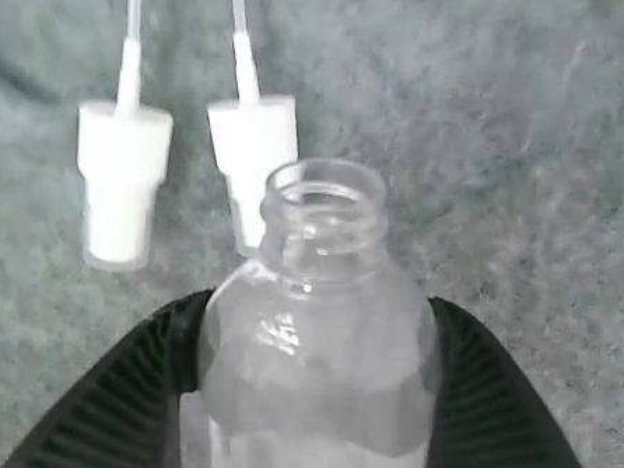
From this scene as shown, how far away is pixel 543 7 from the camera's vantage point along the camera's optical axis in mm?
178

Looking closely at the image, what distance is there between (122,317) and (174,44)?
0.085 metres

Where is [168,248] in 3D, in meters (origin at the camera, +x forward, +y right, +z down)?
(0.192, -0.044, 0.004)

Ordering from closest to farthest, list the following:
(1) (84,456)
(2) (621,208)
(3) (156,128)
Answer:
(1) (84,456)
(3) (156,128)
(2) (621,208)

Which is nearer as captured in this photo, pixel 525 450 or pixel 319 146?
pixel 525 450

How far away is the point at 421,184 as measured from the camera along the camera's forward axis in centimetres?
19.3

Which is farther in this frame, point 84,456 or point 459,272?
point 459,272

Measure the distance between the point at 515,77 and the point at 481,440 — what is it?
12.3 centimetres

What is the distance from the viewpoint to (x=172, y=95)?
178 millimetres

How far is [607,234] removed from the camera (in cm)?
20.1

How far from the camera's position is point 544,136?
0.190m

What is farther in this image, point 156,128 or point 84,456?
point 156,128

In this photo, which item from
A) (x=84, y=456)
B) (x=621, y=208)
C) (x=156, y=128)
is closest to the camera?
(x=84, y=456)

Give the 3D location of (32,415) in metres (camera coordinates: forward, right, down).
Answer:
(0.207, -0.090, 0.059)

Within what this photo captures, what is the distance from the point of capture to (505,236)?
199mm

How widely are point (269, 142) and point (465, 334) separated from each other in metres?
0.084

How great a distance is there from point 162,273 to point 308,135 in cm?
6.2

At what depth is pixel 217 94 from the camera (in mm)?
179

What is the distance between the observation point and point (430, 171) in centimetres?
19.2

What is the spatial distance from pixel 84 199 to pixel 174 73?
46mm

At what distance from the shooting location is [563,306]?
0.209 meters

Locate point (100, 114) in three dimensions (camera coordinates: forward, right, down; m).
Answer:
(0.165, -0.056, -0.031)
